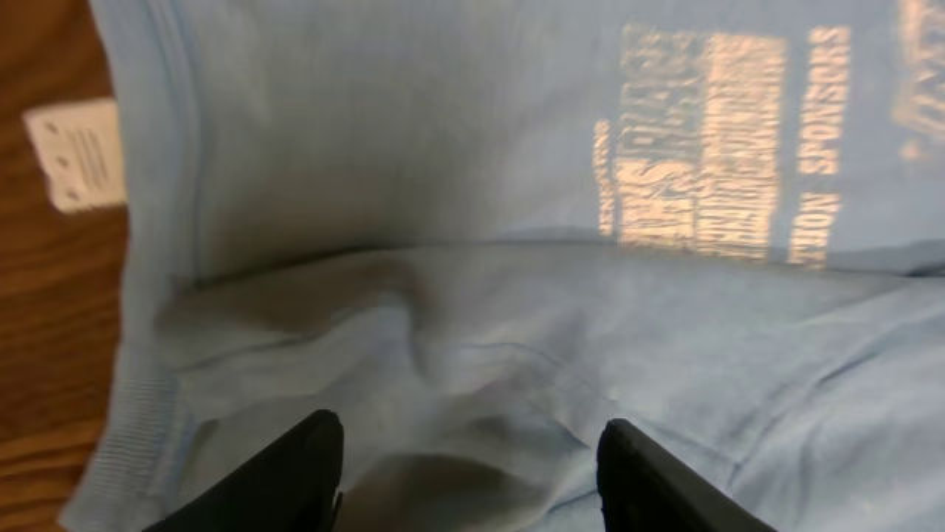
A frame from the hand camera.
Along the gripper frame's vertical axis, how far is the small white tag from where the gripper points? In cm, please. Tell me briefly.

About 4.4 centimeters up.

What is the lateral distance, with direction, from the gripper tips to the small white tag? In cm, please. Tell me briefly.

It comes to 10.5 centimeters left.

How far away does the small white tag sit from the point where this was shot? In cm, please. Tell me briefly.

It's about 12.7 centimeters away.

